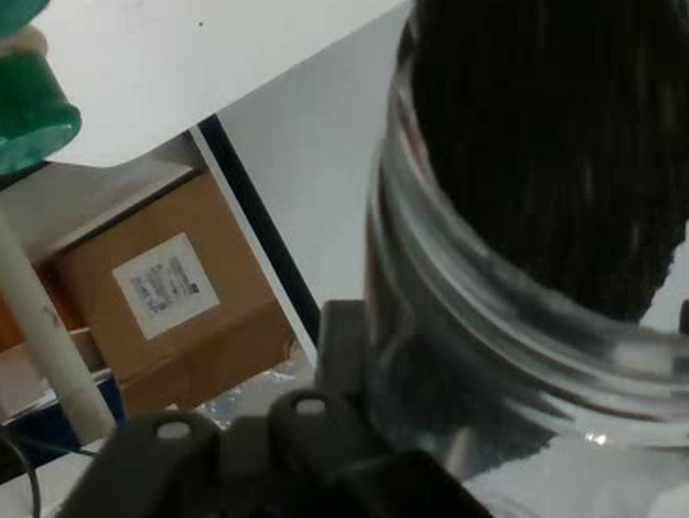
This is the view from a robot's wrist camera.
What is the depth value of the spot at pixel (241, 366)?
Roughly 1.32 metres
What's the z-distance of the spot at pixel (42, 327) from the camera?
Roughly 1.19 metres
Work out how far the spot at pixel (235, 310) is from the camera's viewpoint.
Roughly 1.32 metres
